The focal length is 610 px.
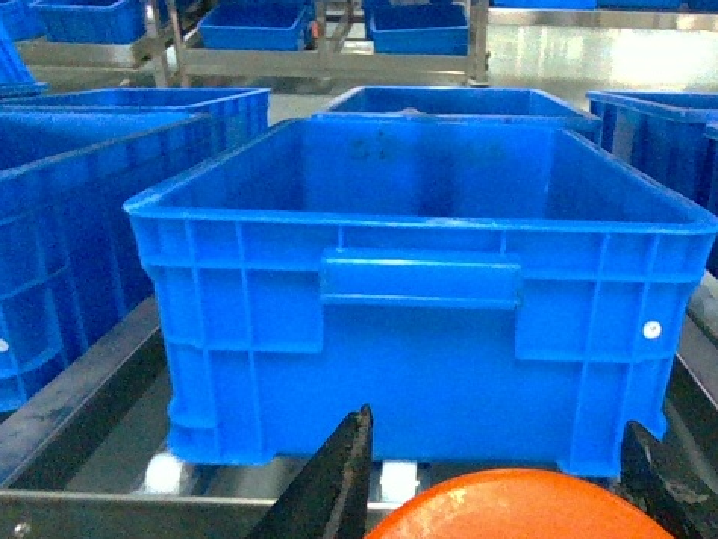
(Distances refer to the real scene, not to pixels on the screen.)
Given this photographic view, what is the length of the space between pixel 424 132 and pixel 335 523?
0.670 metres

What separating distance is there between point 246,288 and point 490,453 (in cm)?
17.6

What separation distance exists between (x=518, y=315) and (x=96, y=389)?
296 mm

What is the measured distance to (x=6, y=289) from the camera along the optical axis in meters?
0.421

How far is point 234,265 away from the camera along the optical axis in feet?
1.070

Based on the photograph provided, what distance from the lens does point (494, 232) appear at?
0.998 ft

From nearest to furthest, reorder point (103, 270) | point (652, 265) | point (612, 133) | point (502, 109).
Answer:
point (652, 265), point (103, 270), point (612, 133), point (502, 109)

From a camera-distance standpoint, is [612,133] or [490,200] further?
[612,133]

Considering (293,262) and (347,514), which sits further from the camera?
(293,262)

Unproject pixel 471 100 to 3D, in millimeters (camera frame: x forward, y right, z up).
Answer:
(1114, 208, 311)

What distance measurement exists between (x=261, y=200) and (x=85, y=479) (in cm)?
26.6

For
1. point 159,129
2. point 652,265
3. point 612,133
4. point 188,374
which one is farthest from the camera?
point 612,133

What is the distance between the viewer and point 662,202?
0.364 metres

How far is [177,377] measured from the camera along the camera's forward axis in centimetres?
36.7

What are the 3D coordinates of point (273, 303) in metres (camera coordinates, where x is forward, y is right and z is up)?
(0.336, -0.046, -0.019)

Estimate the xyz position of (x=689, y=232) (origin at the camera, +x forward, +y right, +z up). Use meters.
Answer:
(0.293, 0.167, 0.019)

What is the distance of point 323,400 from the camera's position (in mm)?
359

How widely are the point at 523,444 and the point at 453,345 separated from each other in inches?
3.26

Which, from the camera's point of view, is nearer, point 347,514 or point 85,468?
point 347,514

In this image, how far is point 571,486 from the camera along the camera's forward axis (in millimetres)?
67

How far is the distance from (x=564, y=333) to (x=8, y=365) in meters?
0.367

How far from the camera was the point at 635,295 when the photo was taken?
313mm

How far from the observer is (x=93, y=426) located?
1.394 ft
